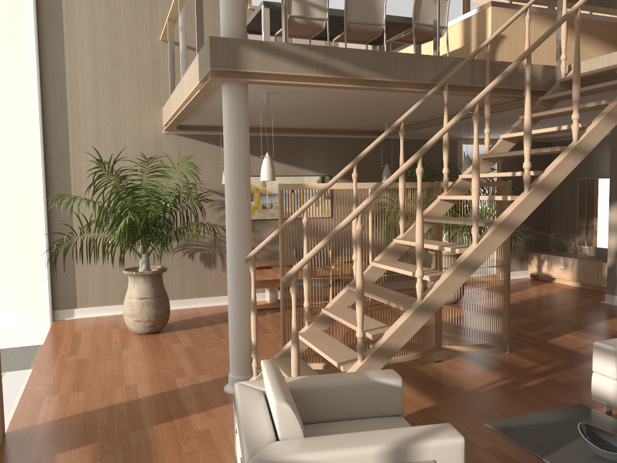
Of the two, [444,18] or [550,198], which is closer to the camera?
[444,18]

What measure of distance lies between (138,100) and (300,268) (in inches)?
191

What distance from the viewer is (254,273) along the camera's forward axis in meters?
3.94

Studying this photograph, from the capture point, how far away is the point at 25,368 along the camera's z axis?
15.0ft

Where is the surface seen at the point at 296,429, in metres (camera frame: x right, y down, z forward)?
(-0.05, 0.81, 2.20)

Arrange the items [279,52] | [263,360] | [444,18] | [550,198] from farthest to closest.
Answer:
[550,198] > [444,18] > [279,52] > [263,360]

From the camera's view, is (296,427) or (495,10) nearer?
(296,427)

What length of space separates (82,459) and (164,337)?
268cm

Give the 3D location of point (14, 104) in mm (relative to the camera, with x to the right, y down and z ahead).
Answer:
(-2546, -1099, 4631)

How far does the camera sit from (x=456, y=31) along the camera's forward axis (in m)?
6.46

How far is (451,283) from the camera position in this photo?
11.2 ft

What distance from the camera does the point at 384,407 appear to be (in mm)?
2827

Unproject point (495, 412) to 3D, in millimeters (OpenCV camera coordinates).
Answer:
(1325, 1278, 3783)

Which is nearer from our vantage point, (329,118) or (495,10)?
(495,10)

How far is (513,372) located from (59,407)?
367cm

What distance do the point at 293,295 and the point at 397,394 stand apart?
78 centimetres

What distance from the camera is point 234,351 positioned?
421 centimetres

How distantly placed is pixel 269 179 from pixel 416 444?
3.14m

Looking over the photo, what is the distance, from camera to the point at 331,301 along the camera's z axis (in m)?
4.21

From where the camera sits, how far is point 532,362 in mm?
4853

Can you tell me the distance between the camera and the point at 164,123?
6.96 metres

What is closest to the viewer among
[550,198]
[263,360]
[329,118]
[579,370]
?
[263,360]

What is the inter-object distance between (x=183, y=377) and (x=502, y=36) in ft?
16.1
